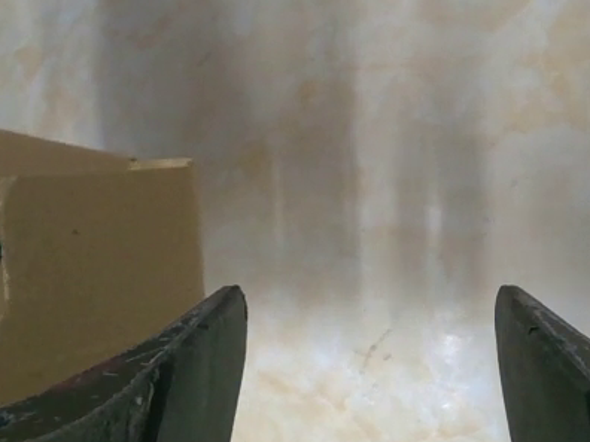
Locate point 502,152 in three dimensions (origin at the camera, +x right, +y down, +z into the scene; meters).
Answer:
(0.077, -0.025, 0.230)

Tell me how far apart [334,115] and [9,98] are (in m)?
0.310

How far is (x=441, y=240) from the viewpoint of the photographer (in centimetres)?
25.2

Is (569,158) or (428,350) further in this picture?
(428,350)

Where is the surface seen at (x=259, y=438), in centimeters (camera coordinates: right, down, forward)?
(-1.7, 11.3, 34.4)

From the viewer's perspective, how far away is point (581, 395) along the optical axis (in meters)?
0.082

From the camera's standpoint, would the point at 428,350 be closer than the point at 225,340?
No

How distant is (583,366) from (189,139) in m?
0.291

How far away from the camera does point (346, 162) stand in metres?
0.283

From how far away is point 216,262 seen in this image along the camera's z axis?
35.1 centimetres

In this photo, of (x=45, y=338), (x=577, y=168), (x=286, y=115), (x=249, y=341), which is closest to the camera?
(x=45, y=338)

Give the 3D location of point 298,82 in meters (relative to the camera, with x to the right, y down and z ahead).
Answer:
(0.003, -0.064, 0.297)

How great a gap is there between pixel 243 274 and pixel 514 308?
225mm

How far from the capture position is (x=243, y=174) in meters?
0.330

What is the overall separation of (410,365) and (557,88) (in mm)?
129

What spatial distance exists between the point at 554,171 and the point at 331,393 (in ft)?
0.495

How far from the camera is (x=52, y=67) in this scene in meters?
0.448

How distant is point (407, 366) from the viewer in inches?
10.69

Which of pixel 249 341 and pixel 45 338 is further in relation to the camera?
pixel 249 341

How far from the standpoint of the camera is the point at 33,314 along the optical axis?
0.171m

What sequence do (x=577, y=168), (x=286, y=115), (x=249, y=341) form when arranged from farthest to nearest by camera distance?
(x=249, y=341) → (x=286, y=115) → (x=577, y=168)

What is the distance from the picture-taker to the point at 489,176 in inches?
9.23

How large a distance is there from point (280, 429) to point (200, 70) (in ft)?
0.621
